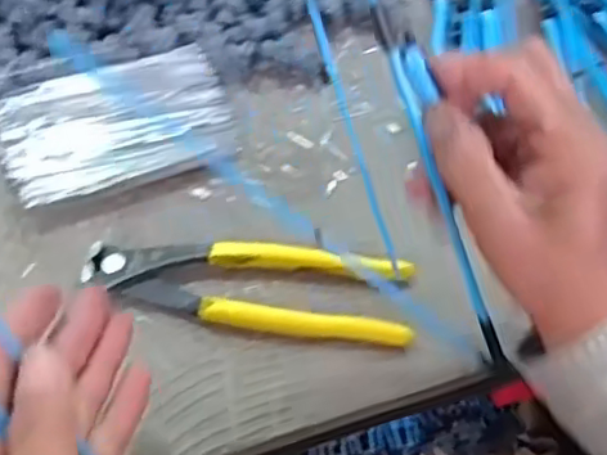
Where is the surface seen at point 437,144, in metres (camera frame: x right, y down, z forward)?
(0.054, -0.033, 0.313)

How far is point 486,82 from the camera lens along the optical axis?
301 millimetres

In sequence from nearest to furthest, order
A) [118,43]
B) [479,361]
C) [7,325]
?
[7,325] < [479,361] < [118,43]

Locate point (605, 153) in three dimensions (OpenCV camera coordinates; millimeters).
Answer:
(114, -28, 291)

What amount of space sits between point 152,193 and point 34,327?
0.541 feet

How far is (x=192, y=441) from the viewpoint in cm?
36.0

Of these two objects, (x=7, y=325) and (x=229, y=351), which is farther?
(x=229, y=351)

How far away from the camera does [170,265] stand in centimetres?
40.5

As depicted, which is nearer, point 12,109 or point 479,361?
point 479,361

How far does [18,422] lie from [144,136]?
227 mm

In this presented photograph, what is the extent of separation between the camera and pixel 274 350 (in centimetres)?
39.1

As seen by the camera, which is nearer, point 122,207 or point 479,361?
point 479,361

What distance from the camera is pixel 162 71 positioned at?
476 millimetres

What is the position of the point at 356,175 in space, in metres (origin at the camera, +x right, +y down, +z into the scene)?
(0.031, -0.030, 0.452)

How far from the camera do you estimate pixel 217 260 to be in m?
0.407

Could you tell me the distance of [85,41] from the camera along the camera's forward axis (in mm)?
479

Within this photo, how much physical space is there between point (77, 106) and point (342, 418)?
236mm

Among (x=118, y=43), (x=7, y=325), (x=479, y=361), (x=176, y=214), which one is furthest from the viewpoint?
(x=118, y=43)

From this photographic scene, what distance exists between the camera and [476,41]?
19.77 inches

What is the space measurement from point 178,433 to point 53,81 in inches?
8.95

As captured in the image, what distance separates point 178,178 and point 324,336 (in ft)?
0.422

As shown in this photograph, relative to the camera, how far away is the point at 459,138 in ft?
0.992

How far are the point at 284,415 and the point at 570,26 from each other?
1.051 ft
